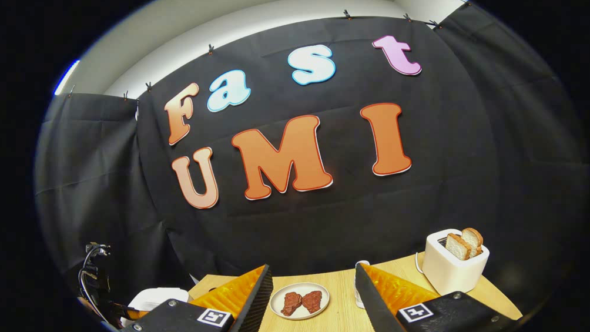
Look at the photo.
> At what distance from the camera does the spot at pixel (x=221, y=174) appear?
Along the camera's viewing axis, the spot at pixel (x=221, y=174) is 31.7 in out.
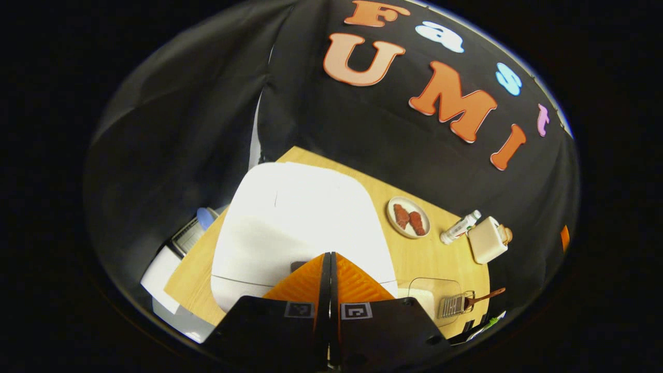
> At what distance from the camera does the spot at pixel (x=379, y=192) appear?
Along the camera's viewing axis, the spot at pixel (x=379, y=192) is 26.4 in out.
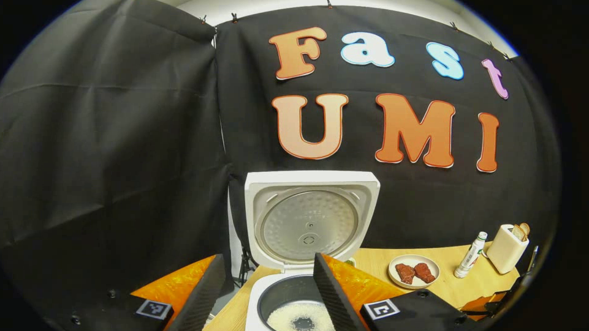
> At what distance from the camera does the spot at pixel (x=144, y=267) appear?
Along the camera's viewing axis, the spot at pixel (x=144, y=267) is 17.6 in out.
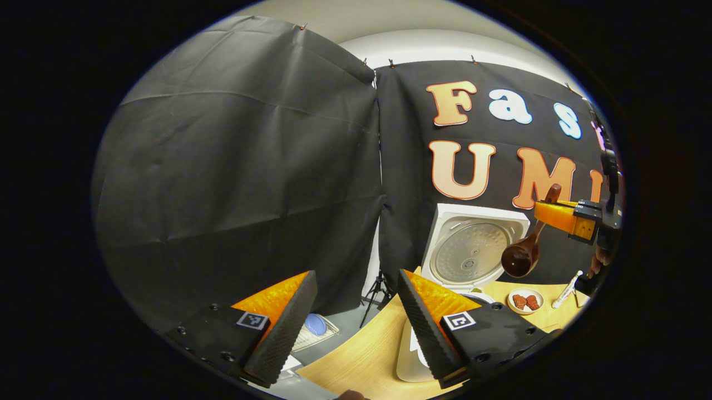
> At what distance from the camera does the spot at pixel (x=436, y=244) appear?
Along the camera's viewing axis, the spot at pixel (x=436, y=244) is 13.9 in out.
